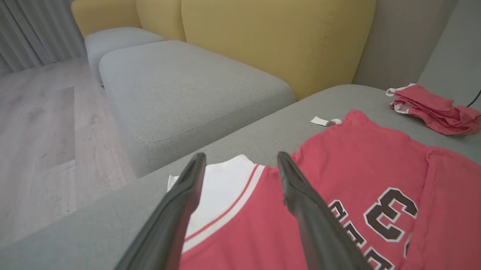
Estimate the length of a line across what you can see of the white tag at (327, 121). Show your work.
Physical span: about 5.7 cm
Edges: (311, 120), (340, 123)
Span in pixels = sqrt((340 - 311)^2 + (123 - 120)^2) = 29 px
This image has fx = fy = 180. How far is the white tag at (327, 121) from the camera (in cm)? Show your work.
Distance from the camera = focal length * physical span / span in pixels = 180 * 5.7 / 29 = 35.4 cm
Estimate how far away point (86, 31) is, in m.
1.88
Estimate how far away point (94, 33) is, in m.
1.70
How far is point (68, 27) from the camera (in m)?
2.26
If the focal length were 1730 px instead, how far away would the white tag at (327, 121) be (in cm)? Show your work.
Distance from the camera = focal length * physical span / span in pixels = 1730 * 5.7 / 29 = 340.0 cm
